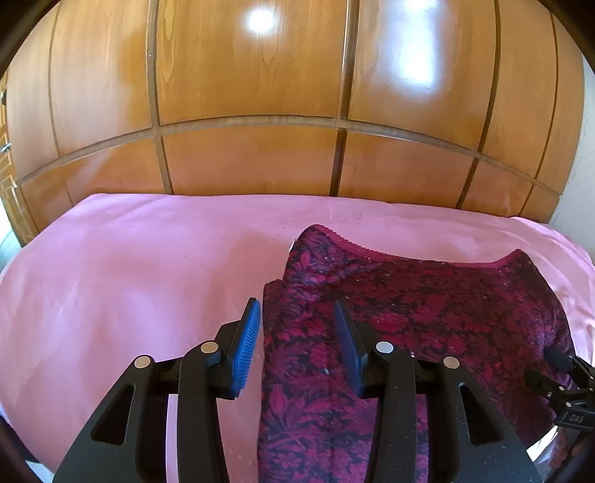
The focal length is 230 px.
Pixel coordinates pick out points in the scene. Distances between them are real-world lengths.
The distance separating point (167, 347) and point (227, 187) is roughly 12.9 inches.
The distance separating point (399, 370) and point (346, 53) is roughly 16.6 inches.
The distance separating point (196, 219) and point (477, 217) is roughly 25.8 inches.
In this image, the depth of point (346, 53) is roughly 10.6 inches.
